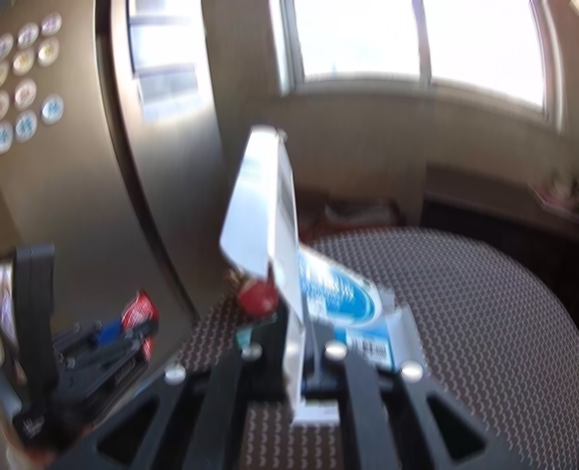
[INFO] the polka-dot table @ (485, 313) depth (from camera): 22.8 centimetres
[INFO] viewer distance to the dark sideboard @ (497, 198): 62.6 centimetres
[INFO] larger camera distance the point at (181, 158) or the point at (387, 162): the point at (387, 162)
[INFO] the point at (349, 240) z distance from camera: 39.8 centimetres
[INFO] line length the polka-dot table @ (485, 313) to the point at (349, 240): 24.7 centimetres
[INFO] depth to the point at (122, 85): 53.9 centimetres
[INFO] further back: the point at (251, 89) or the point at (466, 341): the point at (251, 89)
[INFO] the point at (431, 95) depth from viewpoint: 78.7 centimetres
